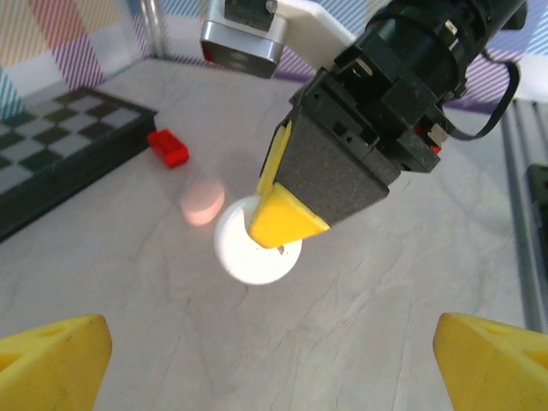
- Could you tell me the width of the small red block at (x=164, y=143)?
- 3.5 cm
